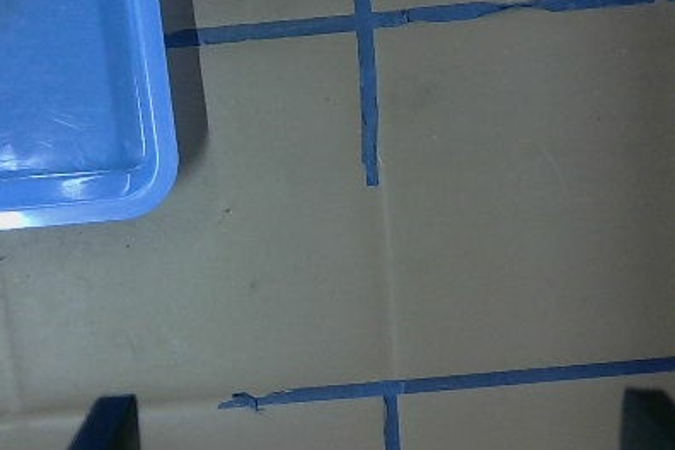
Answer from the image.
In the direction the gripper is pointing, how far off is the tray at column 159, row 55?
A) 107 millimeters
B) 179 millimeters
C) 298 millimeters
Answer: C)
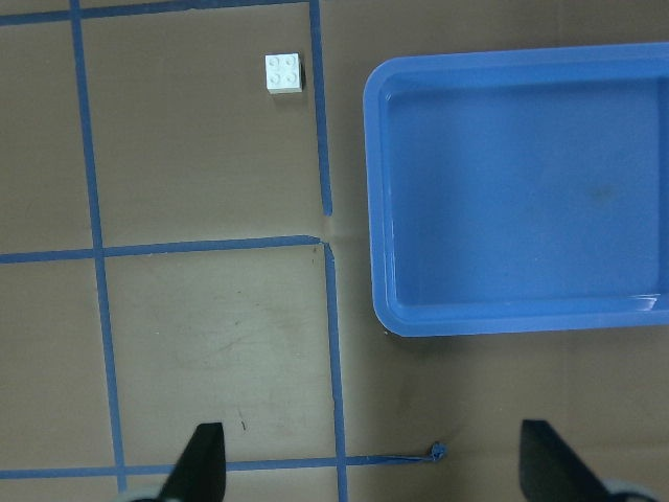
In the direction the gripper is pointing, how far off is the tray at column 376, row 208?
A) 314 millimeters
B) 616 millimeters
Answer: A)
